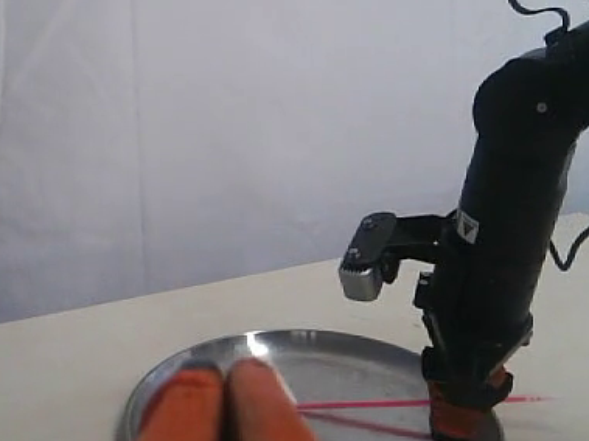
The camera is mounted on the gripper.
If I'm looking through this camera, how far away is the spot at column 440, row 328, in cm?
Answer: The depth is 49.8 centimeters.
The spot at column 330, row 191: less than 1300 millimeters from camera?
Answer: Yep.
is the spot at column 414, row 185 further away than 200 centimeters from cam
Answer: Nope.
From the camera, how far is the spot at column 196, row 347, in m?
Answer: It's roughly 0.628 meters from the lens.
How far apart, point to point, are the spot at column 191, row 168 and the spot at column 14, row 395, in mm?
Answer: approx 371 millimeters
